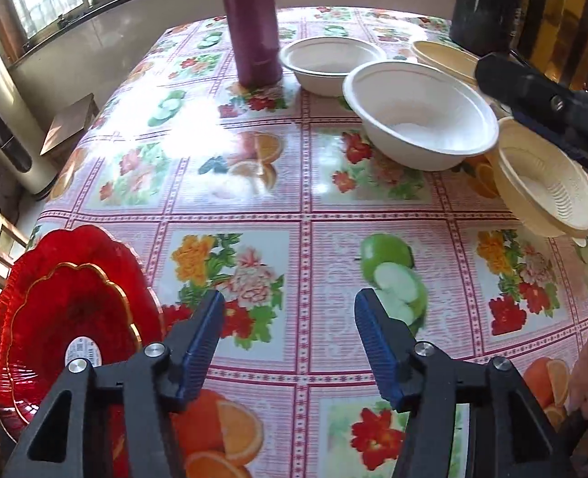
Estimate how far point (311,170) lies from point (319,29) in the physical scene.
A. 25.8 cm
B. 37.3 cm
B
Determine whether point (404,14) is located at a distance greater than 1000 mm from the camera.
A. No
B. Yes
A
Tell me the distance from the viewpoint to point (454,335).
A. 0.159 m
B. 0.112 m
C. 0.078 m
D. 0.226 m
A
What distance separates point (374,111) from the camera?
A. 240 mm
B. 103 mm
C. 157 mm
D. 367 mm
A
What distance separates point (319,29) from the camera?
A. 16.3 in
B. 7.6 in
A
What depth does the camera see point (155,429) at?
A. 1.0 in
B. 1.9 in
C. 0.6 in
B
